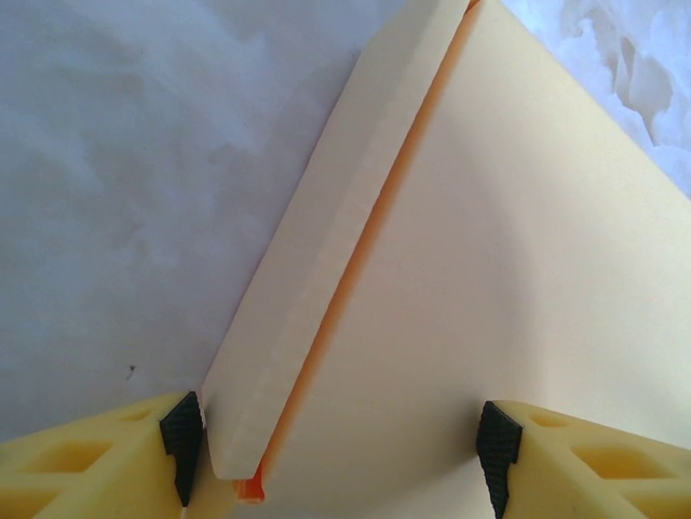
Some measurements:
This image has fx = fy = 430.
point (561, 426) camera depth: 0.076 metres
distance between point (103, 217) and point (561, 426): 0.102 metres
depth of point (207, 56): 0.098 metres
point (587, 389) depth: 0.111 metres
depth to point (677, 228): 0.121 metres
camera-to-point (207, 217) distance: 0.103 metres
